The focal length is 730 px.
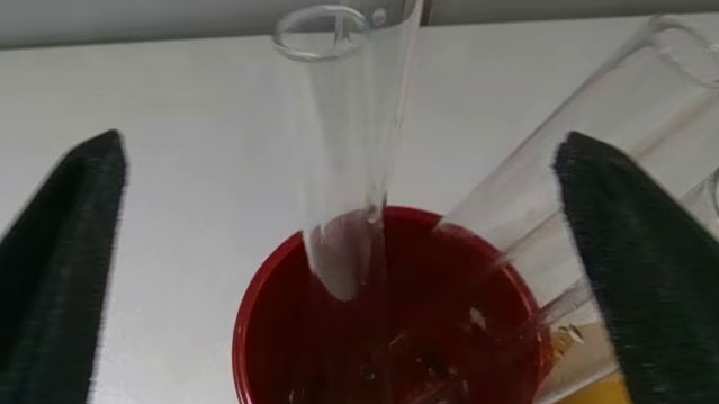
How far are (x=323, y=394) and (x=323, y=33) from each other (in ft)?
0.63

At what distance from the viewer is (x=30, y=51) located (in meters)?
0.34

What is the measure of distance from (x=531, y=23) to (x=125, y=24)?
0.652ft

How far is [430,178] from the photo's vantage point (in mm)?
318

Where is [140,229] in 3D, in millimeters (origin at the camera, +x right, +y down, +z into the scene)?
(-94, 12, 302)

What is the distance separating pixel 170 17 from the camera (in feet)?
1.13

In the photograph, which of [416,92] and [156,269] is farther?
[416,92]

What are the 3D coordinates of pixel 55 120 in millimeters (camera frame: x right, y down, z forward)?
(-142, -38, 325)

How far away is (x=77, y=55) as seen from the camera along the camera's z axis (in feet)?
1.13

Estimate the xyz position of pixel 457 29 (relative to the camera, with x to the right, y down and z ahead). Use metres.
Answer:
(0.047, -0.084, 0.359)

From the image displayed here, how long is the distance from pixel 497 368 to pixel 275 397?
0.07 meters

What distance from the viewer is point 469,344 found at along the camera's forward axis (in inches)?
8.24

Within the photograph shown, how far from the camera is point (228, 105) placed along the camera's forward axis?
333 mm

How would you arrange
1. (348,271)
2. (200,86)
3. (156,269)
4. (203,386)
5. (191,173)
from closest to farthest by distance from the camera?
1. (348,271)
2. (203,386)
3. (156,269)
4. (191,173)
5. (200,86)

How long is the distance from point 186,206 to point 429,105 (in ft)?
0.39

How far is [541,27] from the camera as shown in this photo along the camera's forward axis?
1.186 feet

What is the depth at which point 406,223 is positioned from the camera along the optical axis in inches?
8.24

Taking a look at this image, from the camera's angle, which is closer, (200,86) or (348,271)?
(348,271)

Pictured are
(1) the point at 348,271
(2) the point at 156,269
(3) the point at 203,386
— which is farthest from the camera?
(2) the point at 156,269

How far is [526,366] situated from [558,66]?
0.20m

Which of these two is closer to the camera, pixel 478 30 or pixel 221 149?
pixel 221 149

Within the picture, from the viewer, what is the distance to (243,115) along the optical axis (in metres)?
0.33

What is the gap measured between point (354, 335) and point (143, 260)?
121mm
